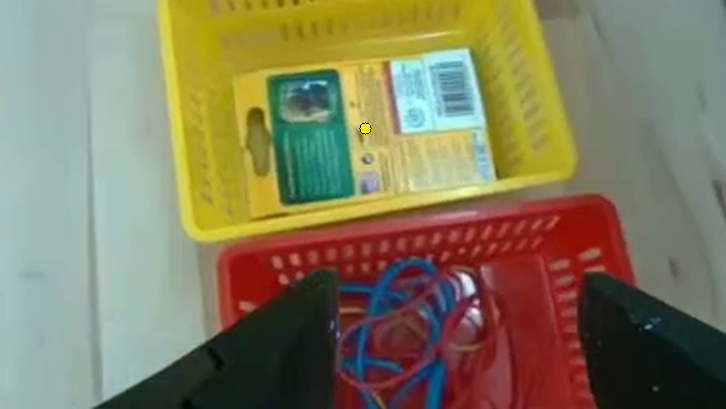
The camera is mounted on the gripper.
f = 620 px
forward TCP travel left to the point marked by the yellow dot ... 18.0 cm.
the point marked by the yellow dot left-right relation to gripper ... Left.
